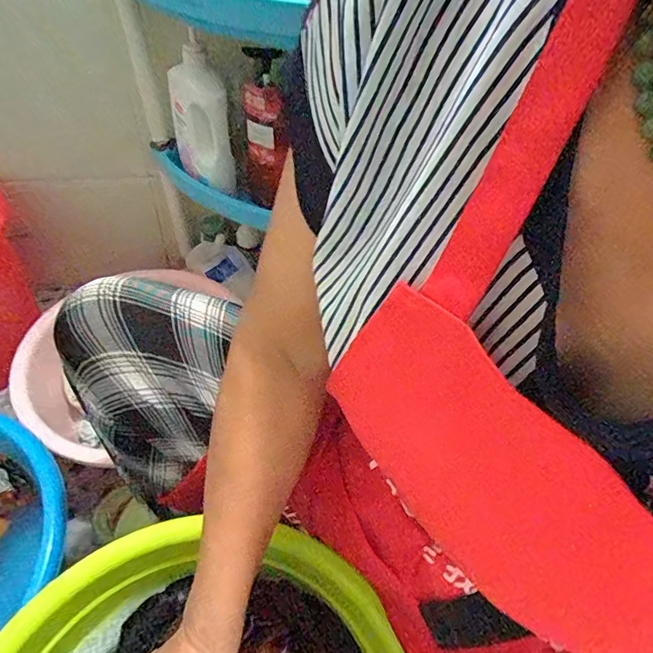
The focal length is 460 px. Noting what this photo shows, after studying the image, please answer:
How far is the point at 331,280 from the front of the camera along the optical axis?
0.238 m

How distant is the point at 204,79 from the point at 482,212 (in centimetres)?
64.9

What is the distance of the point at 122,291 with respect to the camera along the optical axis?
41.5 cm

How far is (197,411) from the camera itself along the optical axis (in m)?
0.420

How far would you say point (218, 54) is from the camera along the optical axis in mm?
673

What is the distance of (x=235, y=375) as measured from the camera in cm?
33.6

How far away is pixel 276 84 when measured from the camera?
63.9 centimetres

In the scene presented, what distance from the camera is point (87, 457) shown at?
65.7 centimetres

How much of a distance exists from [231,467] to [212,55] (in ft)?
1.975

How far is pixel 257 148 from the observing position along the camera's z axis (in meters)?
0.699

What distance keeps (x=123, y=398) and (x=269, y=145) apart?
0.458 meters

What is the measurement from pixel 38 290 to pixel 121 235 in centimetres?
20.8

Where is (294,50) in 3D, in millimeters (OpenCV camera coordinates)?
(-44, -381, 630)

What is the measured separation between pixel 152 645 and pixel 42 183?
738 millimetres

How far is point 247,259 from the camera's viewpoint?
97.8 cm

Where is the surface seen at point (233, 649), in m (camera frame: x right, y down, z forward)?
(-0.066, 0.229, 0.323)

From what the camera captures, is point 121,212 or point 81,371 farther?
point 121,212

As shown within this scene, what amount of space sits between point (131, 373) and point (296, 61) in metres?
0.494

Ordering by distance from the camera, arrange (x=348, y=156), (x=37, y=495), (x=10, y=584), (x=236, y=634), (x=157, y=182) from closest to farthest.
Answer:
(x=348, y=156) < (x=236, y=634) < (x=10, y=584) < (x=37, y=495) < (x=157, y=182)

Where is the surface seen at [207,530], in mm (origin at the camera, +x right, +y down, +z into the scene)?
(-88, 150, 336)

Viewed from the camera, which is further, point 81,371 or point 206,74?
point 206,74

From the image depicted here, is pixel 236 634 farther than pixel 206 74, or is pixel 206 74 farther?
pixel 206 74

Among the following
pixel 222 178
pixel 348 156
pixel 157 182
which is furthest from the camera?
pixel 157 182
